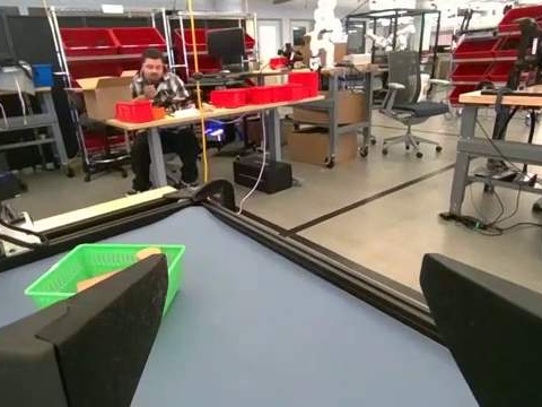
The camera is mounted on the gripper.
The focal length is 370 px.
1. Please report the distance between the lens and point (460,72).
Roughly 16.4 ft from the viewpoint.
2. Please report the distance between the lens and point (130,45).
Roughly 12.1 ft from the viewpoint.
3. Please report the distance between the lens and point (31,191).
Roughly 10.8 ft from the viewpoint.
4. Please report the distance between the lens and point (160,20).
Roughly 12.7 ft from the viewpoint.
